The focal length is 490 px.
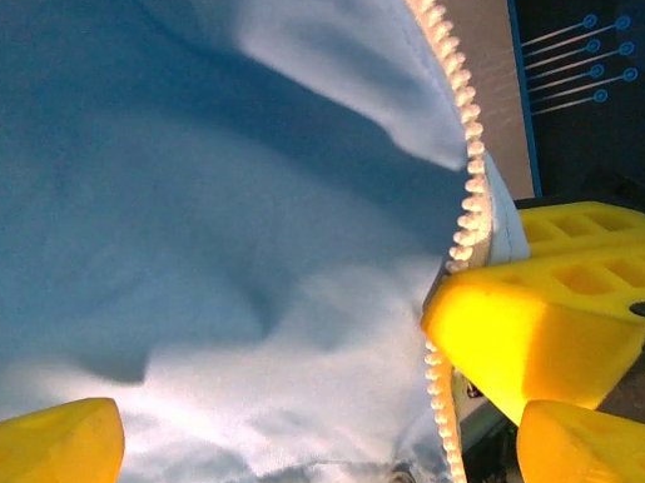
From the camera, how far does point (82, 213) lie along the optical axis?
0.157m

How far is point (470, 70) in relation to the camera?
0.585 meters

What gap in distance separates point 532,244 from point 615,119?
72.8 cm

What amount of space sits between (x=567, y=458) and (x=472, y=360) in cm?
2.7

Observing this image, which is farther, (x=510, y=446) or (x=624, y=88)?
(x=624, y=88)

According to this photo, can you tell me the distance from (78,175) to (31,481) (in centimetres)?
11.4

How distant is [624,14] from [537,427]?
80.3cm

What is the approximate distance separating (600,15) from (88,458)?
854 mm

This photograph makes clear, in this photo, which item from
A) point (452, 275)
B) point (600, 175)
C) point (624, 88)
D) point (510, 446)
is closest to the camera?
point (452, 275)

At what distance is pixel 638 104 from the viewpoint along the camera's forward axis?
0.690m

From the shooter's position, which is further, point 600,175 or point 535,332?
point 600,175

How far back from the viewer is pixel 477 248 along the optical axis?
3.95 inches

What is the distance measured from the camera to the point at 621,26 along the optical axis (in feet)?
2.286

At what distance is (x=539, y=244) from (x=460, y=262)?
2.3 cm

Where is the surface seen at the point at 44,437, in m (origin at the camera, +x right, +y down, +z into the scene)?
(-0.043, 0.030, 0.073)

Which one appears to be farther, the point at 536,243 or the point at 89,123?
the point at 89,123

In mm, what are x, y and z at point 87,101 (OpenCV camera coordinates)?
(-78, -46, 159)

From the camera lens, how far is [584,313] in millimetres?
91

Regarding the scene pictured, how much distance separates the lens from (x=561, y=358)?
0.094 meters

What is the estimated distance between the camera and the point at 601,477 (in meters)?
0.068

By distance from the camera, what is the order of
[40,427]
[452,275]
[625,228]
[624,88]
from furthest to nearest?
1. [624,88]
2. [625,228]
3. [452,275]
4. [40,427]

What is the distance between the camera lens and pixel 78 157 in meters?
0.157

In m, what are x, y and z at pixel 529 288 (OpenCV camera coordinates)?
(0.040, 0.009, 0.096)
